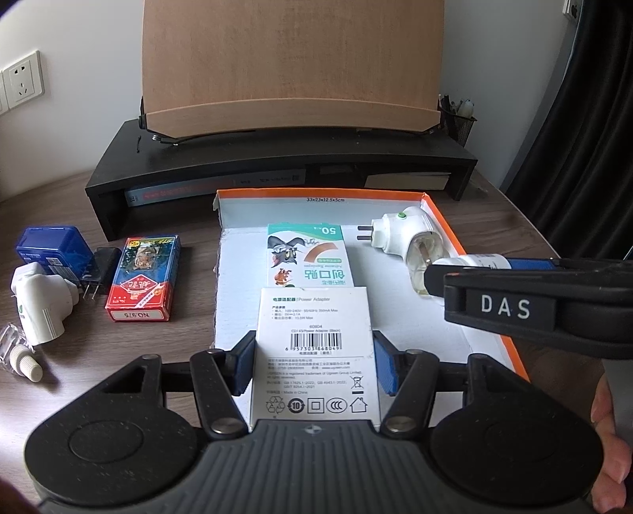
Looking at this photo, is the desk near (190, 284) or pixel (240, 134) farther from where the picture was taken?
pixel (240, 134)

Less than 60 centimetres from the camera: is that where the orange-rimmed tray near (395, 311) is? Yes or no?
Yes

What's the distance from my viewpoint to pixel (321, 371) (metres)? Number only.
0.127

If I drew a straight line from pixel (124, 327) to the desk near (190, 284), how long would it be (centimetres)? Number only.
7.5

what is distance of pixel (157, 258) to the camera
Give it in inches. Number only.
9.8

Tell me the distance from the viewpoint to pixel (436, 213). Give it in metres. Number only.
0.291

